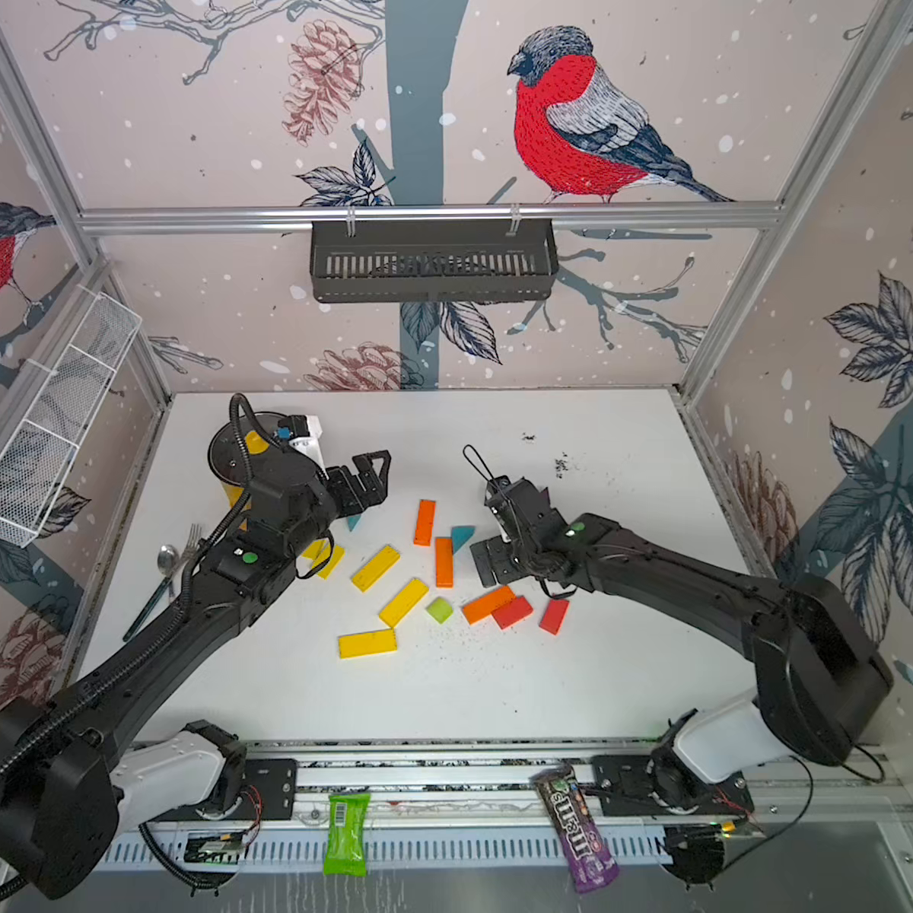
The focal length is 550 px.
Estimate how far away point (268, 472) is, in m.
0.60
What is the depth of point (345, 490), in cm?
69.2
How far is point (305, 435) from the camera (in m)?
0.70
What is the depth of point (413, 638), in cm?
88.7
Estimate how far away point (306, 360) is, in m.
1.21
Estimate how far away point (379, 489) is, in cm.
69.5
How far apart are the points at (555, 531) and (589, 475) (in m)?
0.44
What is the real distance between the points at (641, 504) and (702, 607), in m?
0.57
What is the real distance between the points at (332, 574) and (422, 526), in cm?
18.3
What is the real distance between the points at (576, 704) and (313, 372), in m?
0.82
